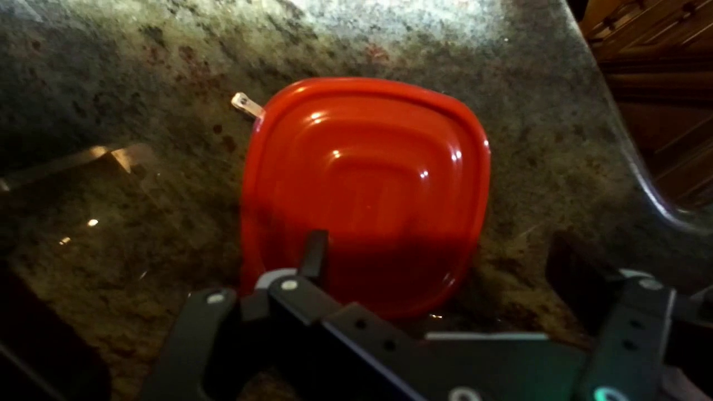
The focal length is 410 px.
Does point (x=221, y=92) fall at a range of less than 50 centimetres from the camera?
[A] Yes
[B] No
[A] Yes

